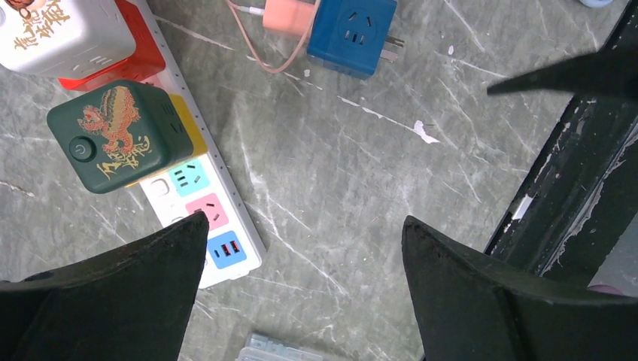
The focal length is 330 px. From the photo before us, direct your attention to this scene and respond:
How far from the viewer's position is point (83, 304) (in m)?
0.07

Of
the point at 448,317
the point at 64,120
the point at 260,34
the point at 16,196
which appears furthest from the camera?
the point at 16,196

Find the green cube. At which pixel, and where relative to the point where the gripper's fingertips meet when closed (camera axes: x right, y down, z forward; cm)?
[119, 135], offset (-11.1, -4.5, 4.1)

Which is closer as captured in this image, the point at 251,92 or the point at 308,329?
the point at 251,92

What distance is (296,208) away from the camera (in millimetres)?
353

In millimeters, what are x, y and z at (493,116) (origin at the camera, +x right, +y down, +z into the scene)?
(179, -67, 330)

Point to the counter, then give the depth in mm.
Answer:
[338, 173], 344 mm

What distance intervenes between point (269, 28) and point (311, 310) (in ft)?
0.99

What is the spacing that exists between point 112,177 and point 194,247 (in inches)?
4.05

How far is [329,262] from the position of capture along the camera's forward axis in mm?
366

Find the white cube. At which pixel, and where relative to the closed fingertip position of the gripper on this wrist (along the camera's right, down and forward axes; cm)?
[60, 26], offset (-13.7, -10.4, 2.9)

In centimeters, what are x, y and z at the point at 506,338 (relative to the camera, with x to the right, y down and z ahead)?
(3.9, 3.2, 6.6)

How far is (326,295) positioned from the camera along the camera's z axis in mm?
375

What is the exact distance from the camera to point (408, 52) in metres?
0.32

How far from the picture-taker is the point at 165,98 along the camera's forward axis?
0.23 metres

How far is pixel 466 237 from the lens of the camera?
1.176ft

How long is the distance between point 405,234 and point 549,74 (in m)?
0.08

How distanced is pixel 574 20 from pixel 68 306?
426 millimetres

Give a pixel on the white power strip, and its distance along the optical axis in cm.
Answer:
(202,201), 32.0 cm

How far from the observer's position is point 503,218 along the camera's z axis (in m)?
0.36
